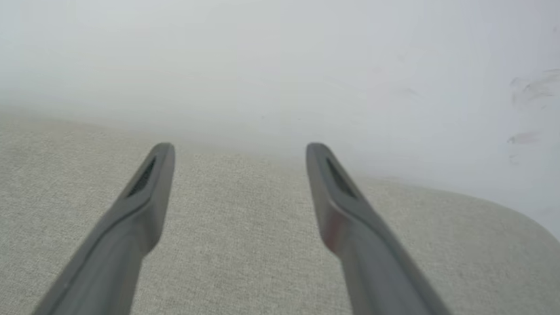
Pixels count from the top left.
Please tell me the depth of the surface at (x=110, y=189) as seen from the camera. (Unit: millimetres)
367 mm
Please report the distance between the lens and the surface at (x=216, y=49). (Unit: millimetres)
577 mm
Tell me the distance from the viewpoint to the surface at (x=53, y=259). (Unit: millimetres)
283 mm
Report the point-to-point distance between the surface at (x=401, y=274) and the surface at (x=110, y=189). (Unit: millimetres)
369 mm
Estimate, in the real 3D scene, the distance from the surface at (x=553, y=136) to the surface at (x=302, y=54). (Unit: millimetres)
442 mm
